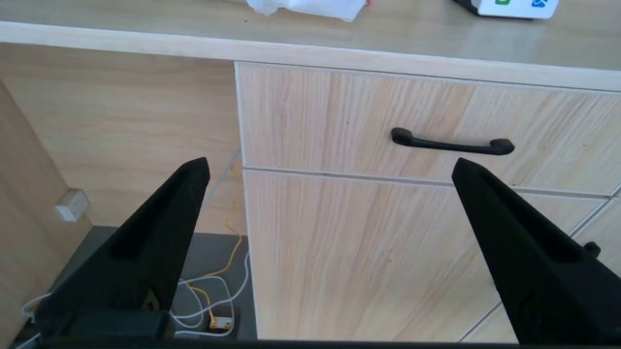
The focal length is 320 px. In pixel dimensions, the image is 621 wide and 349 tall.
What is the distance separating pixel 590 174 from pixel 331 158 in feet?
0.925

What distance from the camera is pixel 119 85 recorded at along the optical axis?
0.848 meters

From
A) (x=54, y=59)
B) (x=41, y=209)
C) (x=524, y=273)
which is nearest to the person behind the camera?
(x=524, y=273)

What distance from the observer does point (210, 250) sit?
1196mm

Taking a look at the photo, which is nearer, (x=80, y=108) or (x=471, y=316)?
(x=471, y=316)

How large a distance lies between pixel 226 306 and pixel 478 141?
0.978 metres

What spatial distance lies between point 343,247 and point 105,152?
888 millimetres

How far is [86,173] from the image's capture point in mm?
1072

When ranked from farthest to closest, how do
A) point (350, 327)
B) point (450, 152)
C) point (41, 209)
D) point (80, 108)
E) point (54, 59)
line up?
1. point (41, 209)
2. point (80, 108)
3. point (54, 59)
4. point (350, 327)
5. point (450, 152)

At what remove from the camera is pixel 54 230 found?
1.072 metres

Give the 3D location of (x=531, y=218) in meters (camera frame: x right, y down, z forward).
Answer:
(0.066, 0.011, 0.097)

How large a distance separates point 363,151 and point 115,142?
0.907 m

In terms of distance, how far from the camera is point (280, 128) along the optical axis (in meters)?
0.324

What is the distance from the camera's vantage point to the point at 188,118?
2.978 feet

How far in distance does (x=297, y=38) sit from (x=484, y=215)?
22.5cm

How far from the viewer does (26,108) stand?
2.977 feet

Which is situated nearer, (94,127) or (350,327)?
(350,327)

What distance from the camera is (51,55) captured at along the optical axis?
79.9 cm

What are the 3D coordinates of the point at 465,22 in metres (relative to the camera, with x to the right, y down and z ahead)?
(0.166, -0.170, 0.348)

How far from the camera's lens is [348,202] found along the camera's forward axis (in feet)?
1.295

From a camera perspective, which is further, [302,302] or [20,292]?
[20,292]

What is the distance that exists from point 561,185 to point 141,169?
107.1cm

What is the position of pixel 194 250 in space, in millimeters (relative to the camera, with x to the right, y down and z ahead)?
(-423, 253, 1198)
